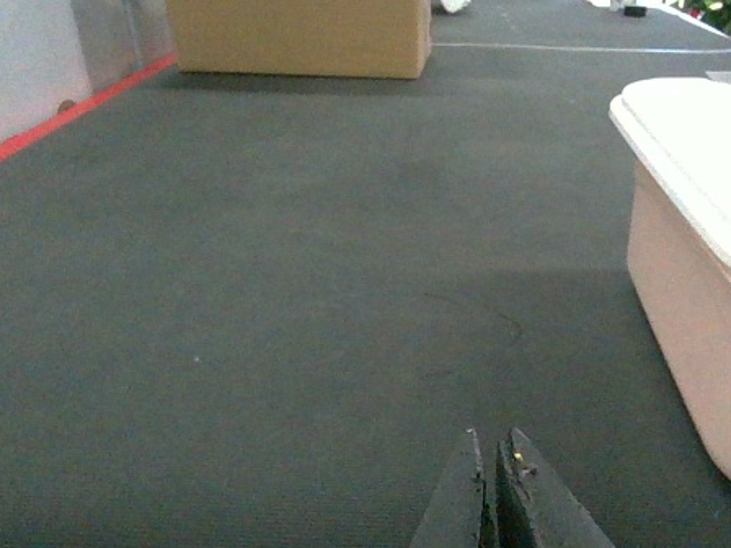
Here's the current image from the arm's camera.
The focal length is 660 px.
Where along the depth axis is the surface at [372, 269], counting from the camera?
~590 mm
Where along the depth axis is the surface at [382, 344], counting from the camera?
~488 mm
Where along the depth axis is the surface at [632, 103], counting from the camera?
~457 mm
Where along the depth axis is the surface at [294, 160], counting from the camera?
~856 mm
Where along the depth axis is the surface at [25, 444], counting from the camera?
~420 mm
